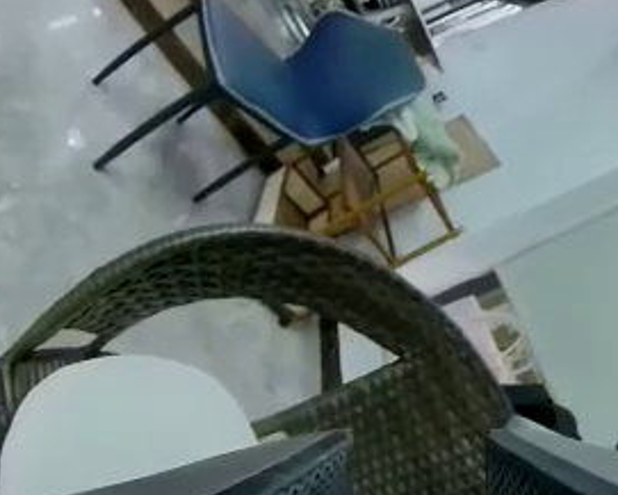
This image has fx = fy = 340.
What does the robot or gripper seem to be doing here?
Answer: It seems to be moving around near some furniture, but no clear task can be made out from this view.
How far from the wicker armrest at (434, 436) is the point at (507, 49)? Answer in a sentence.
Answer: The segment joining the point at (507, 49) and the wicker armrest at (434, 436) has a length of 270 cm.
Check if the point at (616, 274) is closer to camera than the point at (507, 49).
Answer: Yes.
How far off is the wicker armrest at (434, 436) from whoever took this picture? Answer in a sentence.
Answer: From the lens, the wicker armrest at (434, 436) is about 34 cm away.
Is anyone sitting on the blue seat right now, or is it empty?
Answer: The blue seat is empty.
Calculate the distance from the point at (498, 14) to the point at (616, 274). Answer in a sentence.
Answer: Taking depth into account, the point at (498, 14) and the point at (616, 274) are 411 cm apart.
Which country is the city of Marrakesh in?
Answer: Marrakesh is in Morocco.
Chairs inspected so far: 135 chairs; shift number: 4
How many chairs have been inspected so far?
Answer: So far, 135 chairs have been inspected.
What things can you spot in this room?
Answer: I can see a blue chair with dark legs, a dark woven wicker seat, a wooden frame, a pale green cloth and a smooth white rounded object.
